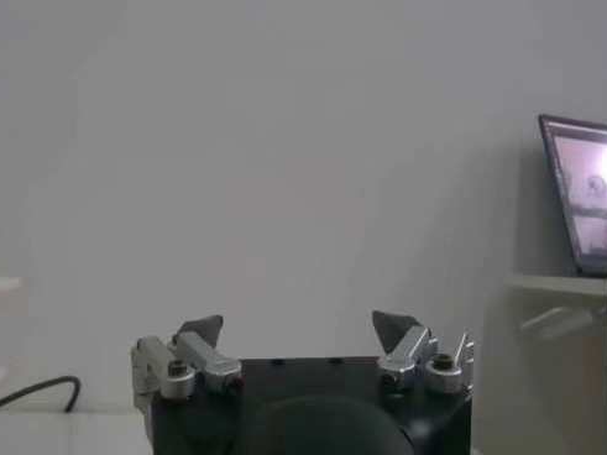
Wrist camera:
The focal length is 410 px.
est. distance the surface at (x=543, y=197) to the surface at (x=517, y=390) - 32.2 cm
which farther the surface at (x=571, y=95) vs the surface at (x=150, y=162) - The surface at (x=571, y=95)
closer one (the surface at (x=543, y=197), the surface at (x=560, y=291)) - The surface at (x=560, y=291)
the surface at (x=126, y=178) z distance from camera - 55.2 cm
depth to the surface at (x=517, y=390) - 66.3 cm
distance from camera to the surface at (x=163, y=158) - 56.4 cm
